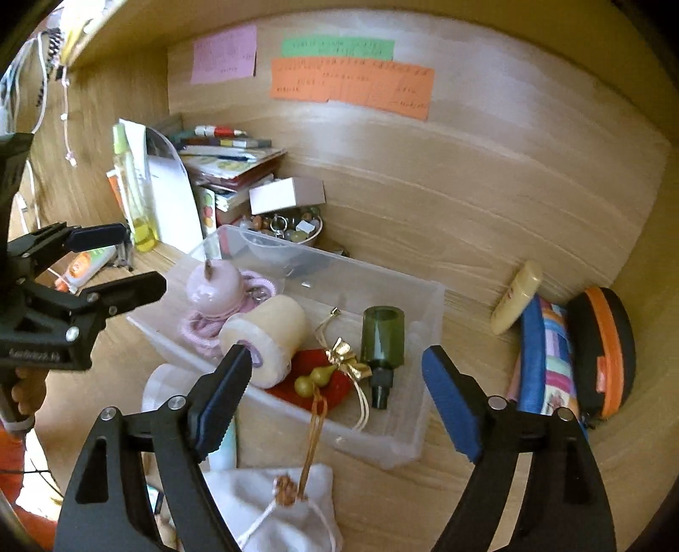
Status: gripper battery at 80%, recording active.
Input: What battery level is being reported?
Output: 80%
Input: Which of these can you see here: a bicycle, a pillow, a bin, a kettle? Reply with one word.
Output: Bin
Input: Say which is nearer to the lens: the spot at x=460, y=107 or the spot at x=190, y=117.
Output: The spot at x=460, y=107
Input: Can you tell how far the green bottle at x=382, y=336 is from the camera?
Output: About 22.8 cm
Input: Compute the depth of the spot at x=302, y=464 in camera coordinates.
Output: About 17.8 cm
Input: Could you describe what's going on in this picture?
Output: Black gripper fingers reach over a wooden desk toward a clear plastic bin holding a few small items, including a dark green bottle and something pink. Books and papers are stacked behind it, and colorful notes are stuck to the wooden back panel. Another black gripper shows at the left, with part of a hand below it.
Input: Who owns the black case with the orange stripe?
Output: I can't tell from a photo.
